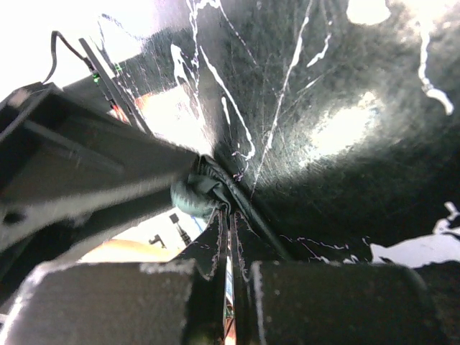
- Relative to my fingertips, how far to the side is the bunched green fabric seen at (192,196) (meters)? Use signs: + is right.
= -0.020
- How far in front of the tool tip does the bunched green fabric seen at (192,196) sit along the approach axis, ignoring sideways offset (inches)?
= 0.3
